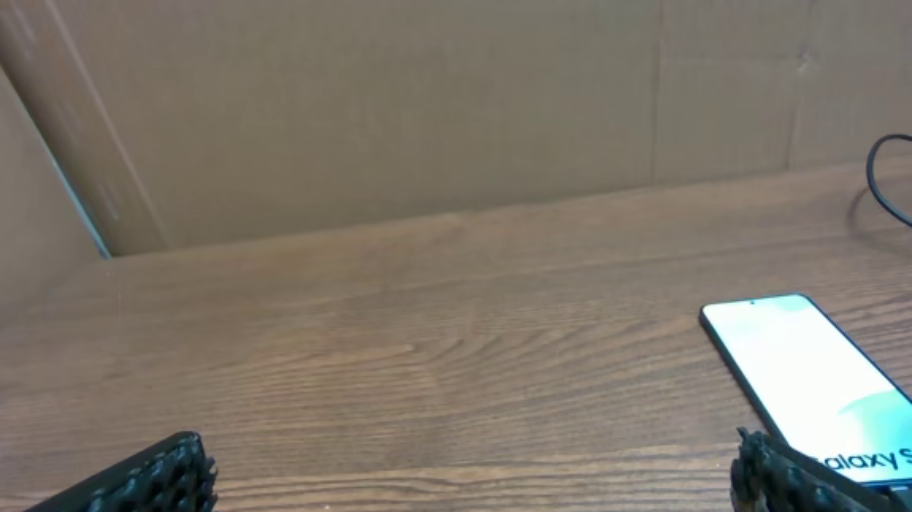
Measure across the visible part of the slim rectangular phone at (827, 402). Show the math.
Real size: about 15.4 cm
Opposite edges: (726, 303), (909, 482)
Apparent size = sqrt((909 - 726)^2 + (482 - 303)^2) = 256 px
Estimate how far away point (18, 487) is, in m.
0.344
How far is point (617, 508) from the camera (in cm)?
26.1
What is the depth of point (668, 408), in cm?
31.2
